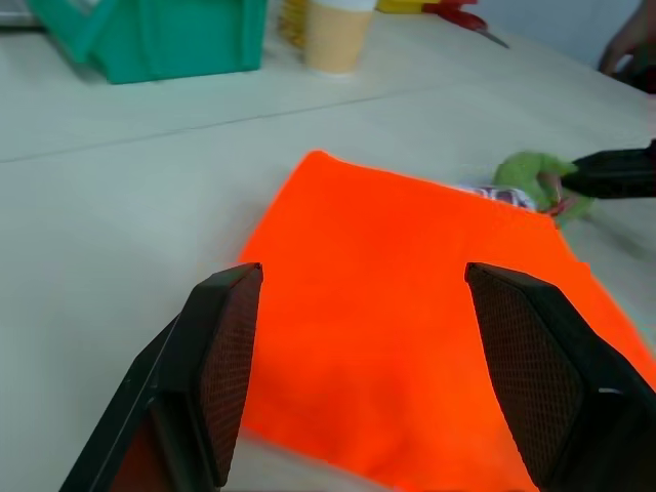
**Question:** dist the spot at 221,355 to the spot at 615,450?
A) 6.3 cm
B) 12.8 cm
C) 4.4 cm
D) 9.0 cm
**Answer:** A

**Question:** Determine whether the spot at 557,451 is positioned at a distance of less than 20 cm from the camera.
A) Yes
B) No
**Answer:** A

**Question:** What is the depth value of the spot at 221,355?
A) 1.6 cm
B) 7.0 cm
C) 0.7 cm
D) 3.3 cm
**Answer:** B

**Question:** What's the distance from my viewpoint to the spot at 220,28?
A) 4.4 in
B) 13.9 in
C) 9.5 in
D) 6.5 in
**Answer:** B

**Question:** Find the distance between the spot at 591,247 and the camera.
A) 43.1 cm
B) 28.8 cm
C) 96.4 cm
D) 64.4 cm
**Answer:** B

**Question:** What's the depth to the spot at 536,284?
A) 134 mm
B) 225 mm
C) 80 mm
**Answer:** C

